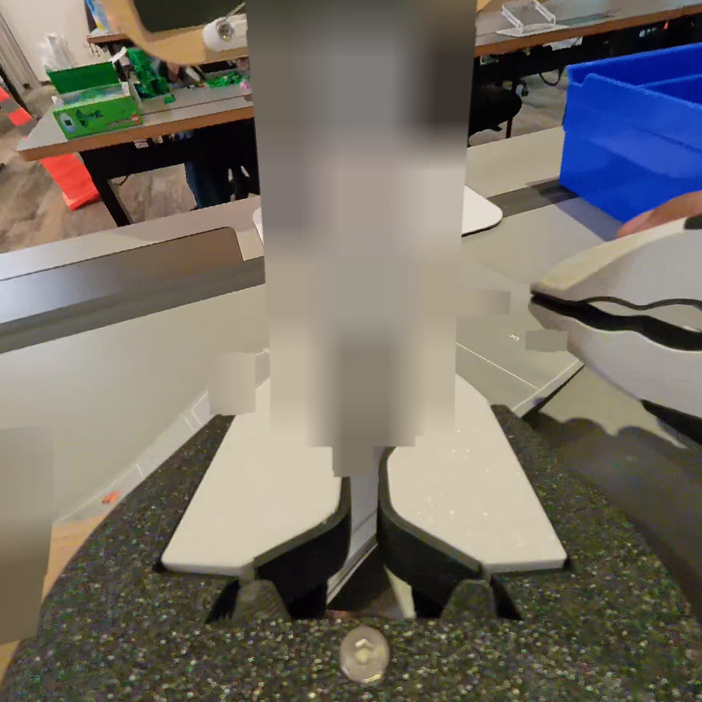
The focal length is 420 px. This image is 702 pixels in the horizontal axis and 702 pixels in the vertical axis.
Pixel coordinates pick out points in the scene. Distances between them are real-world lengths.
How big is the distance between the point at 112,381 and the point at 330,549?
276 mm

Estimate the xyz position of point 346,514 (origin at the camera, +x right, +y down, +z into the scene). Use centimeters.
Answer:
(-0.1, 2.9, 7.0)

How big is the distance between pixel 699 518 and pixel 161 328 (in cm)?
35.6

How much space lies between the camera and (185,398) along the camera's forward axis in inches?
10.81

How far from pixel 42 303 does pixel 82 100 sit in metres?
1.33

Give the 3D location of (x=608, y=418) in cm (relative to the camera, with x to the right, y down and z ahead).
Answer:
(14.3, 3.9, 22.4)

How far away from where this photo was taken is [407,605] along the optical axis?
169 millimetres

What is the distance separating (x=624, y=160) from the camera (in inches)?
13.62

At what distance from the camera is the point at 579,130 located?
1.281 ft

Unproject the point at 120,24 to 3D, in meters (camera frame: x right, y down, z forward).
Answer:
(-0.172, -0.241, 0.332)

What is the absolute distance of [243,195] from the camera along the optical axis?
83.17 inches

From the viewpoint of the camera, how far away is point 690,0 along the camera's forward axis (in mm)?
1724

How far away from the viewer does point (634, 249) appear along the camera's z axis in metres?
0.13

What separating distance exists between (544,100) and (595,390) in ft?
13.64

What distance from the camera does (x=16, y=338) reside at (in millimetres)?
345

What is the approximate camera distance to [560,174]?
1.433ft
